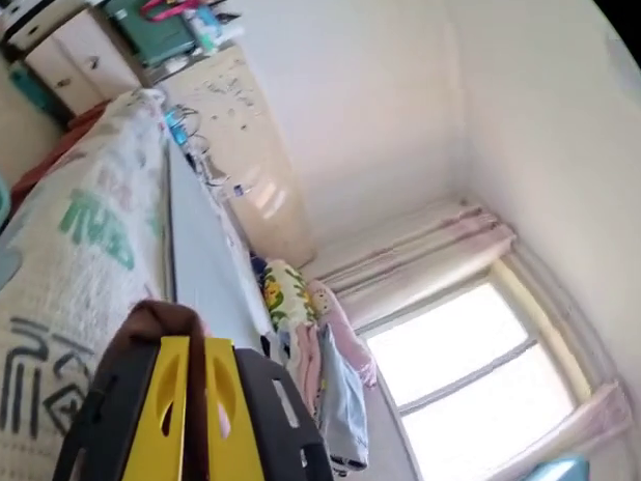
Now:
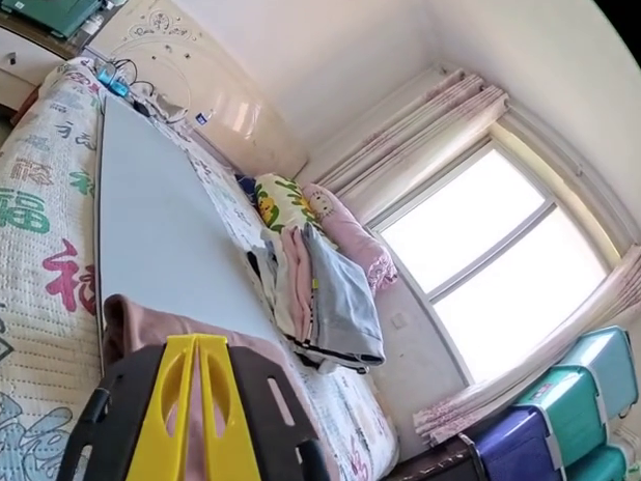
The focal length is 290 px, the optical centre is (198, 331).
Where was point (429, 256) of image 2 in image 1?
[408, 372]
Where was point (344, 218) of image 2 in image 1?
[340, 320]
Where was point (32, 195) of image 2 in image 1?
[118, 218]
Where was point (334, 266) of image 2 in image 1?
[341, 371]
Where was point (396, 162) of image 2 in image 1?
[398, 278]
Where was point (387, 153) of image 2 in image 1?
[391, 268]
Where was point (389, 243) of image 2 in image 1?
[373, 352]
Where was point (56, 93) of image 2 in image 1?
[133, 117]
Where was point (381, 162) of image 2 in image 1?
[384, 275]
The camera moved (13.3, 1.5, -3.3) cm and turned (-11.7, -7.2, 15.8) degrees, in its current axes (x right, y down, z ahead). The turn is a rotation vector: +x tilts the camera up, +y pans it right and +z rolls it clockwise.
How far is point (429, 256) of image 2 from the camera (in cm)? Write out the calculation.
Same point in image 1: (408, 372)
Lens distortion: too large to triangulate
Depth ~ 175.7 cm
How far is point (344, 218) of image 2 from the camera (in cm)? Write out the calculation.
Same point in image 1: (340, 320)
Lens distortion: too large to triangulate
Depth ~ 162.0 cm
